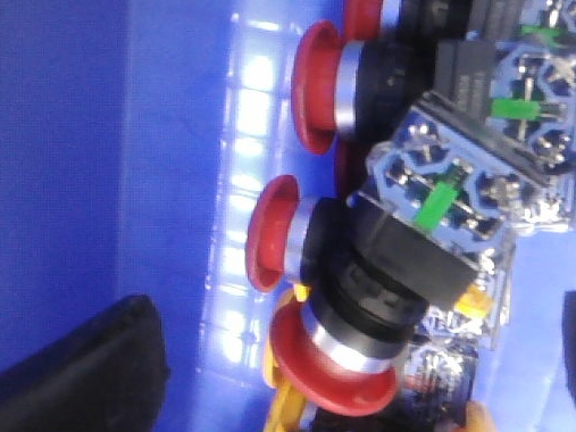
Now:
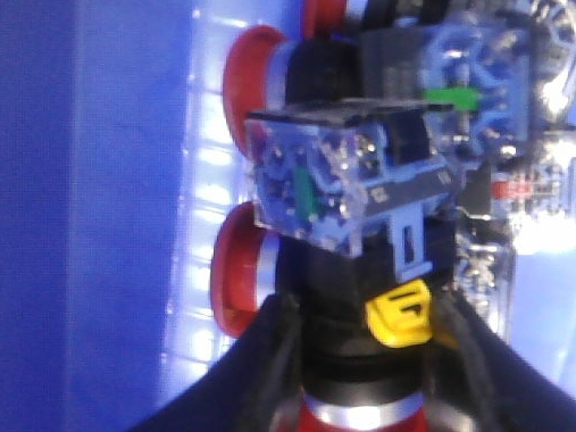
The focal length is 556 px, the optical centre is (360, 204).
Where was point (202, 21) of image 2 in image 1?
[240, 23]
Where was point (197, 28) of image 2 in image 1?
[235, 31]
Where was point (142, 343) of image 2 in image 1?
[183, 315]
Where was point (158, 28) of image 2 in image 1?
[200, 31]
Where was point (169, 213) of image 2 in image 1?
[209, 197]
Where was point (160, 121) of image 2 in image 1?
[201, 114]
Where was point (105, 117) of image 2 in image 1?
[152, 111]
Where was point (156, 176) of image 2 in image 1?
[197, 164]
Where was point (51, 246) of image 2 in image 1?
[104, 226]
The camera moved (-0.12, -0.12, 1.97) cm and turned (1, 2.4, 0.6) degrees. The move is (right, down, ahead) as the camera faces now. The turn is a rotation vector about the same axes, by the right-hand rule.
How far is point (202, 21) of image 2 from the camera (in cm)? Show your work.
In image 1: (240, 23)
Lens distortion: small
Corrected for the turn = (240, 23) rotated by (-1, -2.4, -0.6) degrees = (214, 33)
Parallax in x = 214 - 202 = 12 px
Pixels from centre = 214 - 360 = -146 px
Depth = (focal length * move right - pixels from centre * move ahead) / parallax = (556 * (-0.12) - (-146) * 1.97) / 12 = (-66.72 - (-287.62)) / 12 = 220.9 / 12 = 18.4 cm
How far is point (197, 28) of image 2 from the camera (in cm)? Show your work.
In image 1: (235, 31)
Lens distortion: small
Corrected for the turn = (235, 31) rotated by (-1, -2.4, -0.6) degrees = (209, 41)
Parallax in y = 41 - 28 = 13 px
Pixels from centre = 41 - 204 = -163 px
Depth = (focal length * move down - pixels from centre * move ahead) / parallax = (556 * (-0.12) - (-163) * 1.97) / 13 = (-66.72 - (-321.11)) / 13 = 254.39 / 13 = 19.6 cm
